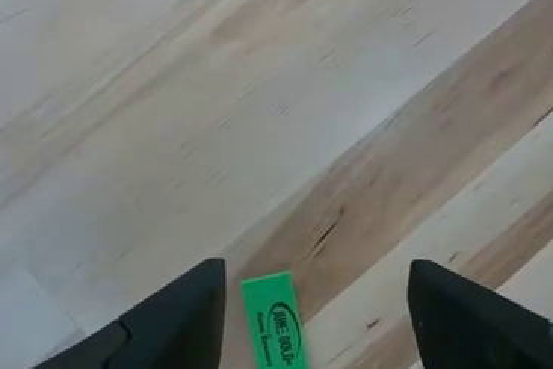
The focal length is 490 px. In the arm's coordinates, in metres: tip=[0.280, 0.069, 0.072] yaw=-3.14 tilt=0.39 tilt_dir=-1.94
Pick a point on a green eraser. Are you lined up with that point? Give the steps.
Green eraser: pixel (275, 328)
Where the gripper would land: (276, 250)
Gap right in the picture: about -0.001 m
Gap up in the picture: about -0.030 m
Picture right, in the arm's axes = (cos(yaw), sin(yaw)) = (cos(-3.14), sin(-3.14)) = (-1.000, -0.002)
Picture up, in the arm's axes = (-sin(yaw), cos(yaw)) = (0.002, -1.000)
Move = gap right * picture right + gap up * picture up = -0.001 * (-1.000, -0.002) + (-0.030) * (0.002, -1.000) = (0.001, 0.030) m
New position = tip + move = (0.280, 0.069) + (0.001, 0.030) = (0.281, 0.099) m
Length of the move = sqrt(0.001^2 + 0.030^2) = 0.030 m
Lined up (within 0.02 m)? 0.030 >= 0.02, so no
